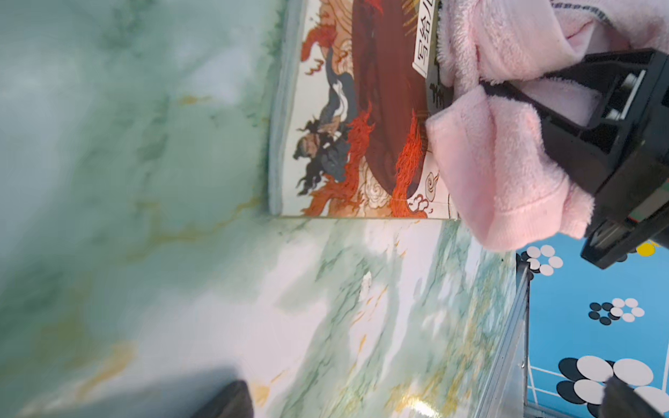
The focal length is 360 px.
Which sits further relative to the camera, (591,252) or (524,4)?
(591,252)

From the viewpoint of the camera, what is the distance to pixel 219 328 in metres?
0.093

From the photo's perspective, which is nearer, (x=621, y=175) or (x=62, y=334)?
(x=62, y=334)

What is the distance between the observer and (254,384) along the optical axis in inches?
4.07

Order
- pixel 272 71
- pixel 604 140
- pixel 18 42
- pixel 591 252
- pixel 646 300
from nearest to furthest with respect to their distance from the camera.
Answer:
pixel 18 42 → pixel 272 71 → pixel 604 140 → pixel 591 252 → pixel 646 300

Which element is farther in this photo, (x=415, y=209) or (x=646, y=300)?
(x=646, y=300)

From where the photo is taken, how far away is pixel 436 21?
0.151m

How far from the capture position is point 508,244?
13.6 centimetres

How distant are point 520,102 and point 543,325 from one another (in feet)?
1.422

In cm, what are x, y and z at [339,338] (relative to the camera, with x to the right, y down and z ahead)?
(0.4, 4.3, 13.2)

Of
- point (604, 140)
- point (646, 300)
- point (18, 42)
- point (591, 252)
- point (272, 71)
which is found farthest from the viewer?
point (646, 300)

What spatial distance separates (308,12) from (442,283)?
156mm

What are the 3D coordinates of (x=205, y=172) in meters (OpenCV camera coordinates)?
(-0.026, -0.007, 0.084)

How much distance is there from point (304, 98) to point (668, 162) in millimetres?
112

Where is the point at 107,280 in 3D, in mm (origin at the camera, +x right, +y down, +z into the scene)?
(-38, 11, 74)

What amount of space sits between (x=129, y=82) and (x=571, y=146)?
0.135m

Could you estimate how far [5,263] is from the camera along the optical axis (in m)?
0.065

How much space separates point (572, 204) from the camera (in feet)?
0.426

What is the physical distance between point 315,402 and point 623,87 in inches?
6.29

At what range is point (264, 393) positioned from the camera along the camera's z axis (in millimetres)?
107

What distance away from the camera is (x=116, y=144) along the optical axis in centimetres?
7.2

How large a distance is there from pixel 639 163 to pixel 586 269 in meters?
0.355

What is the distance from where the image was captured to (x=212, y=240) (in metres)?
0.088
